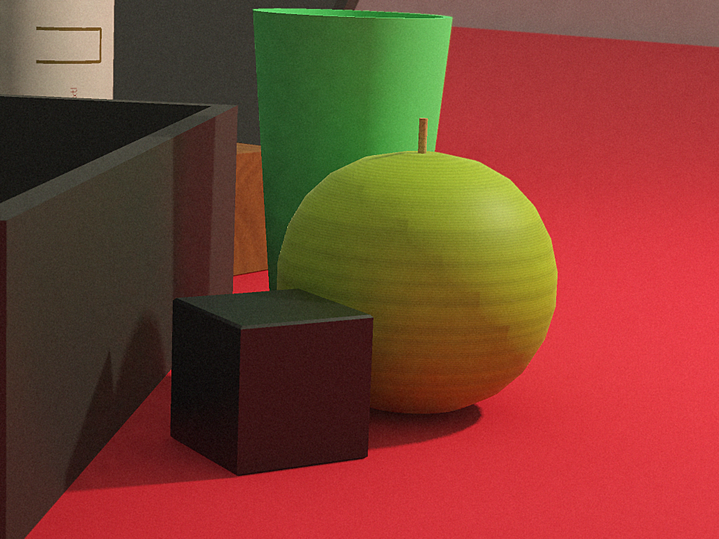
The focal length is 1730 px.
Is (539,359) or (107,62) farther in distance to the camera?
(107,62)

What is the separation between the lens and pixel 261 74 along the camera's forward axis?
1.841 ft

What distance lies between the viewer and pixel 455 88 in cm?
180.8

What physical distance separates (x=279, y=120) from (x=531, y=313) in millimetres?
117

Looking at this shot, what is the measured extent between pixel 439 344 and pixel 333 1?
1.929 feet

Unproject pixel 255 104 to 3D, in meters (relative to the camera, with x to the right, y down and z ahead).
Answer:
(-0.063, -0.099, 1.037)

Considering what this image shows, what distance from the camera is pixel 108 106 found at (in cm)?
65.4

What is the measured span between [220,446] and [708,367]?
0.677 ft

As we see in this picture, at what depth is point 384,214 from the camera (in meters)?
0.478

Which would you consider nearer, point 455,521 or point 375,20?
point 455,521

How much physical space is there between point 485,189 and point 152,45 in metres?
0.673

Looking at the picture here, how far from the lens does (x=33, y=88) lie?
2.313ft

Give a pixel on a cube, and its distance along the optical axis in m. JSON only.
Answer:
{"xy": [270, 380], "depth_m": 0.443}

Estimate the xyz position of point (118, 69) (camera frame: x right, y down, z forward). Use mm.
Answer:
(-159, -132, 1138)

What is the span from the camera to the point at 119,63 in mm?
1141

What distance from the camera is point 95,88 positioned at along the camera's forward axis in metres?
0.719

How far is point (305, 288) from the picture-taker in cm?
48.7

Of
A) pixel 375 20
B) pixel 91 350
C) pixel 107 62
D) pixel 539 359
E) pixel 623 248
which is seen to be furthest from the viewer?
pixel 623 248
